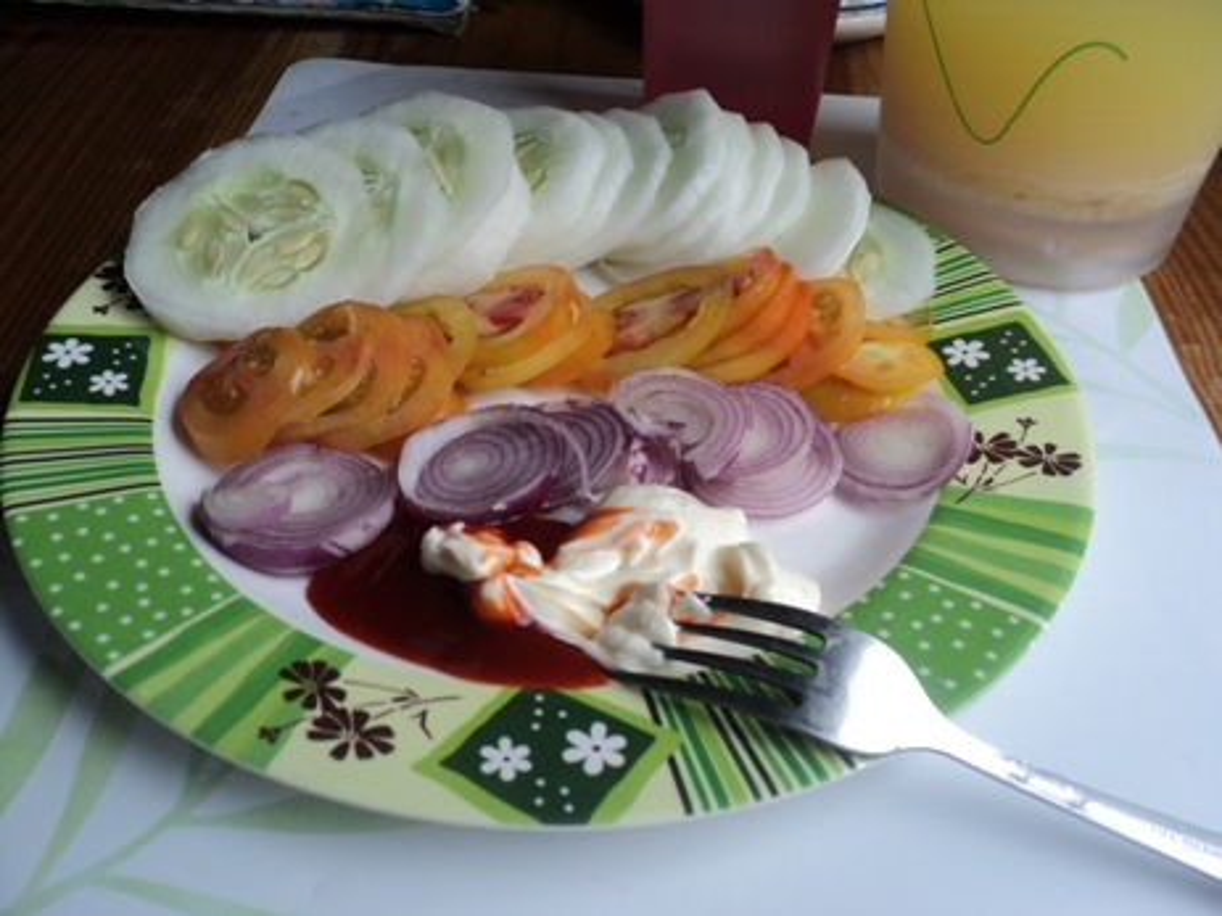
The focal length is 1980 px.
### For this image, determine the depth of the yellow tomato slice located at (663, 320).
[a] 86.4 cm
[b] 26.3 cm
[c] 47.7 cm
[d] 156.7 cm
c

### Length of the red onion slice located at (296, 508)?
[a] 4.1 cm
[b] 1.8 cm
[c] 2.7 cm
a

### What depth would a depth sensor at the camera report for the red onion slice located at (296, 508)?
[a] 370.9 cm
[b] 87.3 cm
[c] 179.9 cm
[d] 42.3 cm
d

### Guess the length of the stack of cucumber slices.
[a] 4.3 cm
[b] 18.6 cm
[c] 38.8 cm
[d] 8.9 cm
b

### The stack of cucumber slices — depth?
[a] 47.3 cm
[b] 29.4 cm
a

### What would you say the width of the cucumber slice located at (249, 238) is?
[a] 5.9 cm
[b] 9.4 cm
a

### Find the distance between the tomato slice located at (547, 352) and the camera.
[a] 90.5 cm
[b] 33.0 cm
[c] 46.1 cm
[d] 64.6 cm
c

